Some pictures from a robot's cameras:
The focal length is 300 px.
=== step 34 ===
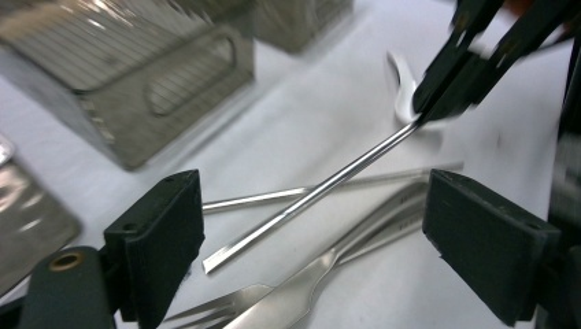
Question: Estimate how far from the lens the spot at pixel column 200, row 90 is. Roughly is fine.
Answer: 24 cm.

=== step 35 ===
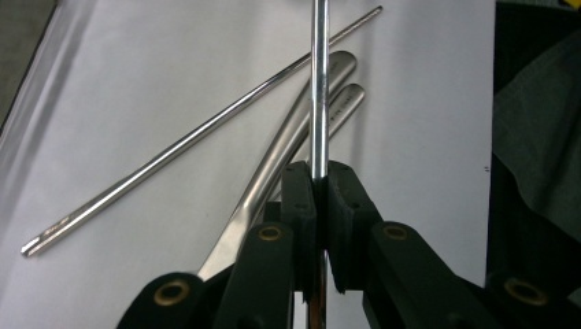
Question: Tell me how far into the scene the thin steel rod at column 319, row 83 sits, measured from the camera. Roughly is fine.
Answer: 10 cm.

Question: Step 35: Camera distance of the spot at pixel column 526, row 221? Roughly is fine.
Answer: 20 cm.

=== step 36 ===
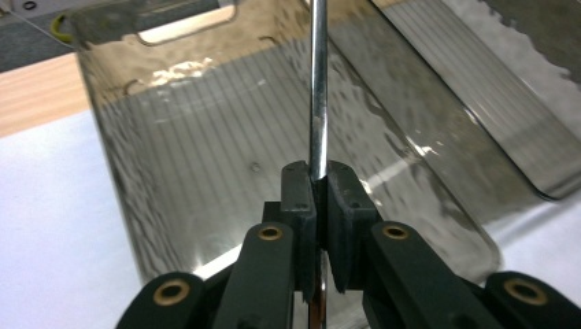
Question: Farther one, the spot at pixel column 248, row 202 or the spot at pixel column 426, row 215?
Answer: The spot at pixel column 248, row 202.

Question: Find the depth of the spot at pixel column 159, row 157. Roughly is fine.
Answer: 24 cm.

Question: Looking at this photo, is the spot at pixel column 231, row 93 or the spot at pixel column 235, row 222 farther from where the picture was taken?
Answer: The spot at pixel column 231, row 93.

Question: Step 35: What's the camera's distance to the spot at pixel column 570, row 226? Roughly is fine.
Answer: 20 cm.

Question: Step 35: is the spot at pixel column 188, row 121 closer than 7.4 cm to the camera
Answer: No.

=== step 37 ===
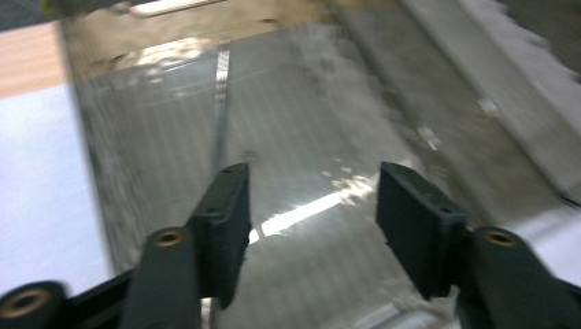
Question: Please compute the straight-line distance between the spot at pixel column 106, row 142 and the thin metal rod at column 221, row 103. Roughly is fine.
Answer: 9 cm.

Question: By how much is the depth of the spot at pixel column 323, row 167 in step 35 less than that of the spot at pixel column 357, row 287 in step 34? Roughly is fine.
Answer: 9 cm.

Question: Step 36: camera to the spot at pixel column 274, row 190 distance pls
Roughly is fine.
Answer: 23 cm.

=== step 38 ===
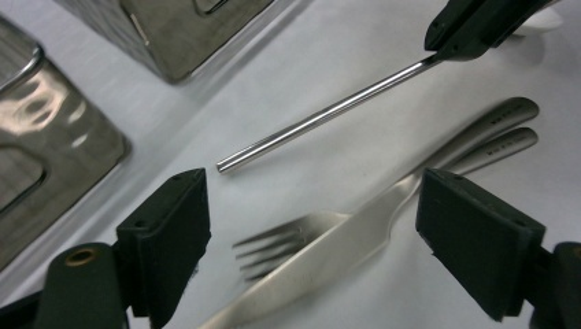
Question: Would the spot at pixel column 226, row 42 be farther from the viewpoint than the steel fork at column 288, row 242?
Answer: Yes.

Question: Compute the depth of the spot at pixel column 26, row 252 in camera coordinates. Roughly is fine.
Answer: 15 cm.

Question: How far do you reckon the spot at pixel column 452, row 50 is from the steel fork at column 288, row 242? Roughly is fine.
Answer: 12 cm.

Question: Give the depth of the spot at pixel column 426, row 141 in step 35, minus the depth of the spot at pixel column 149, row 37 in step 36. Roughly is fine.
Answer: -9 cm.

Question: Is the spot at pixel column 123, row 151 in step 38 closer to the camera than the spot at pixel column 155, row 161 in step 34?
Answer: Yes.

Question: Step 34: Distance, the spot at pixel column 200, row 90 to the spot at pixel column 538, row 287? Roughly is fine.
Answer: 23 cm.

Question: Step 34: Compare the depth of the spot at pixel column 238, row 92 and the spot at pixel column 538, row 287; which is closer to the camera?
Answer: The spot at pixel column 538, row 287.

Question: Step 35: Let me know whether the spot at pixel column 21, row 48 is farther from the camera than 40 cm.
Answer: No.

